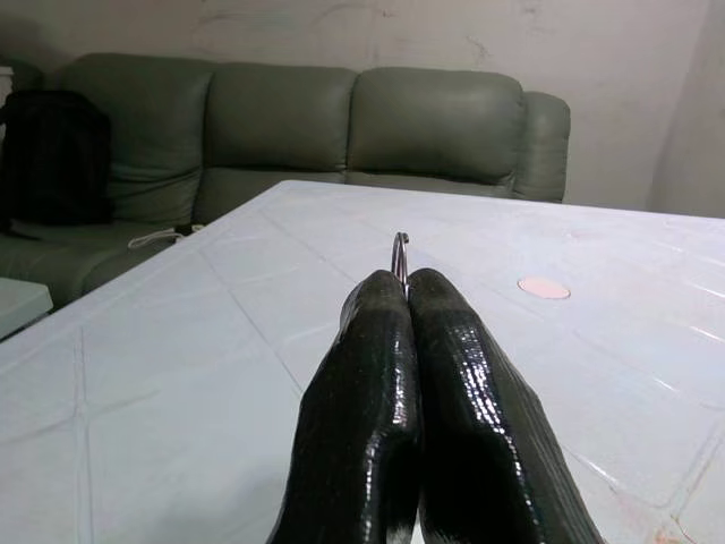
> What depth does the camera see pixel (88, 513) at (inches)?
7.3 inches
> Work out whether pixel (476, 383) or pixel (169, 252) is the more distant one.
Pixel (169, 252)
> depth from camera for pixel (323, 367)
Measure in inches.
2.7 inches
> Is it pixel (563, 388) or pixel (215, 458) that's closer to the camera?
Pixel (215, 458)
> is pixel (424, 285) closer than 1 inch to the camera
Nope
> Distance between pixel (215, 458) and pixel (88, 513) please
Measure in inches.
2.1 inches
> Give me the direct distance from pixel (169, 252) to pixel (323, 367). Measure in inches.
17.6 inches
